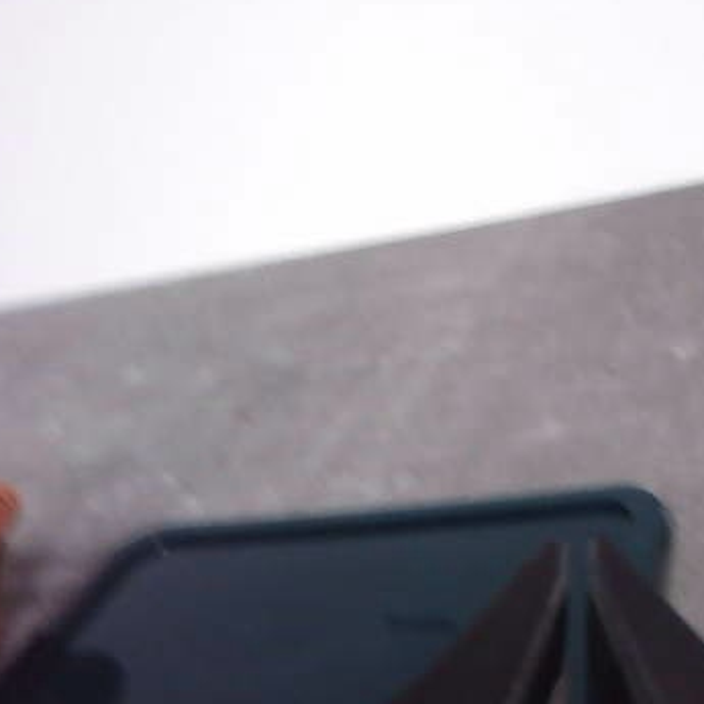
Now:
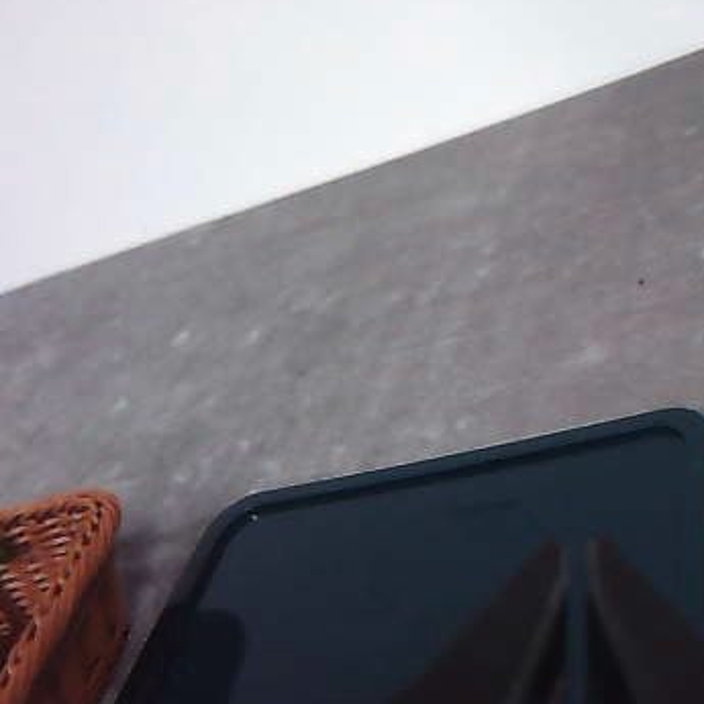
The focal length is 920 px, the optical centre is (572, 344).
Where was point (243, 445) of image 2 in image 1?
[168, 481]
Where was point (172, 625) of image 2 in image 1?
[44, 646]
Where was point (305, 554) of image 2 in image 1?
[207, 590]
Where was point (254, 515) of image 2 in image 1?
[164, 550]
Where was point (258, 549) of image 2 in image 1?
[157, 581]
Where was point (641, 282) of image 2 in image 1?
[612, 372]
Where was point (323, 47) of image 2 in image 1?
[338, 123]
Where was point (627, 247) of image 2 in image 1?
[603, 340]
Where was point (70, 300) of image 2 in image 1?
[28, 330]
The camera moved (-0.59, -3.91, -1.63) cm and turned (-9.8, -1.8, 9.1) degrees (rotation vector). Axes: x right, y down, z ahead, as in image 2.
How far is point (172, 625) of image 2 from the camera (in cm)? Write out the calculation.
Match in image 1: (44, 646)
Lens distortion: small
Corrected for the turn = (44, 646) rotated by (9.8, 1.8, -9.1) degrees = (143, 548)
Shift in y = 548 - 625 = -77 px
Pixels from centre = 548 - 344 = 204 px
Depth = (focal length · move down - pixels from centre · move ahead) / shift = (920 · (-3.91) - 204 · (-1.63)) / (-77) = (-3597.2 - (-332.52)) / (-77) = -3264.68 / (-77) = 42.4 cm
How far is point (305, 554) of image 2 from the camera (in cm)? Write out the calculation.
Match in image 1: (207, 590)
Lens distortion: small
Corrected for the turn = (207, 590) rotated by (9.8, 1.8, -9.1) degrees = (281, 475)
Shift in y = 475 - 554 = -79 px
Pixels from centre = 475 - 344 = 131 px
Depth = (focal length · move down - pixels from centre · move ahead) / shift = (920 · (-3.91) - 131 · (-1.63)) / (-79) = (-3597.2 - (-213.53)) / (-79) = -3383.67 / (-79) = 42.8 cm
